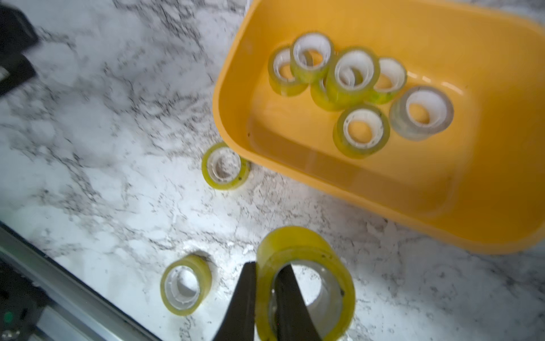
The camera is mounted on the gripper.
What does the tape roll near 184,294 measure across? Answer in a sentence. Answer: The span of the tape roll near 184,294 from edge to edge is 4.6 cm.
